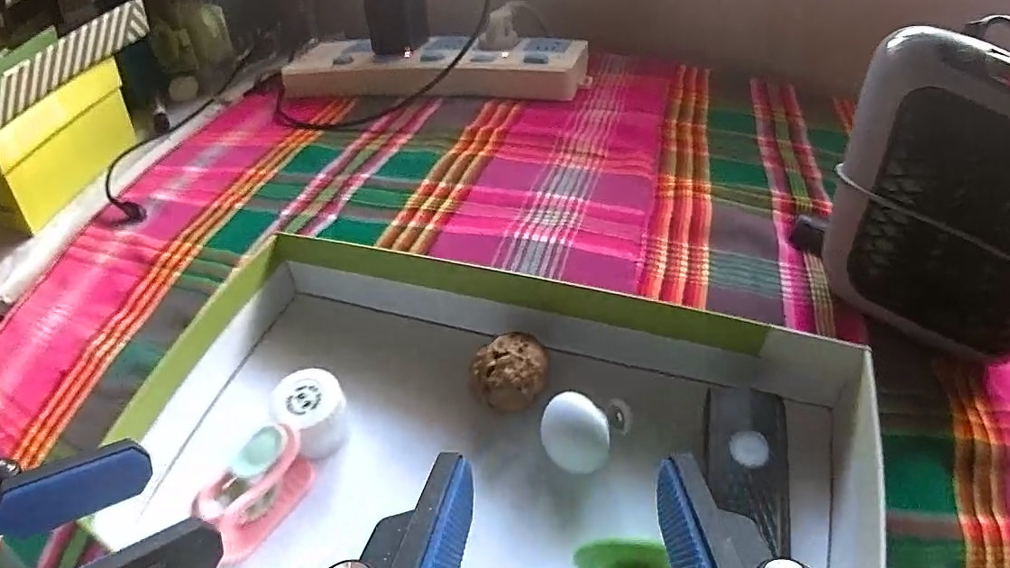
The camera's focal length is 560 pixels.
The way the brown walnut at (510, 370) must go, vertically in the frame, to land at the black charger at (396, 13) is up.
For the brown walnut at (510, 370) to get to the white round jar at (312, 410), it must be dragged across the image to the left.
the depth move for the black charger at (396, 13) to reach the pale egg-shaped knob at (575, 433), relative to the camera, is closer
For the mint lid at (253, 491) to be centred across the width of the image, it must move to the right.
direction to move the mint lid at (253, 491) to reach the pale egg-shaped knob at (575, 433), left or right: right
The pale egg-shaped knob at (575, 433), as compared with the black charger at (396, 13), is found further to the right in the image.
